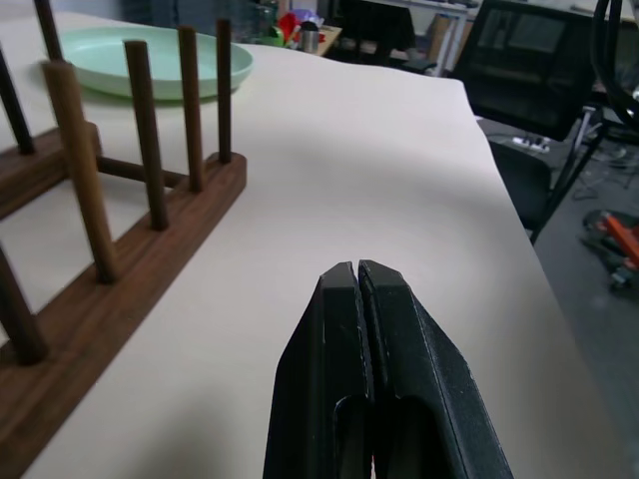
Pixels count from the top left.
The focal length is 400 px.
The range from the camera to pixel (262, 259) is 200mm.
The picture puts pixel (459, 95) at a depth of 534mm.
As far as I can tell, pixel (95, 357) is 131mm from the camera.
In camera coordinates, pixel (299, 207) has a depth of 244mm.
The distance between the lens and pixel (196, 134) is 189mm.
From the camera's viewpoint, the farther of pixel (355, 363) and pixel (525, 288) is pixel (525, 288).
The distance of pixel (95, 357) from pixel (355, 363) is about 108mm.
